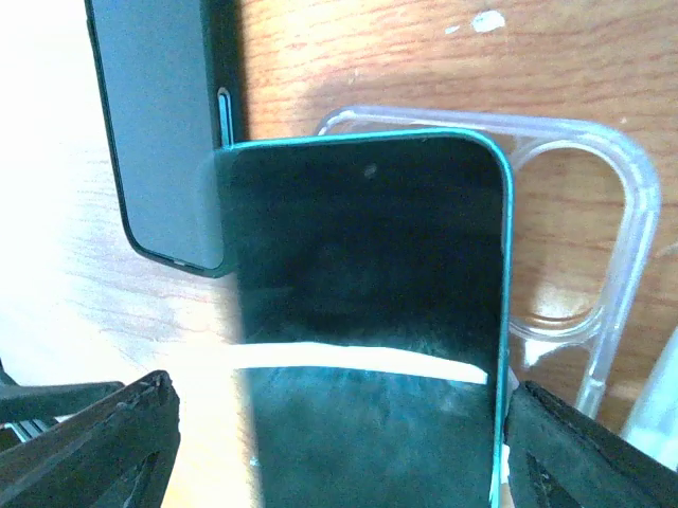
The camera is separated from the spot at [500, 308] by 9.2 centimetres.
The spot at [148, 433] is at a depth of 8.4 centimetres.
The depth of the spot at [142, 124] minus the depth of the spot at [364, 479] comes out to 2.2 centimetres.
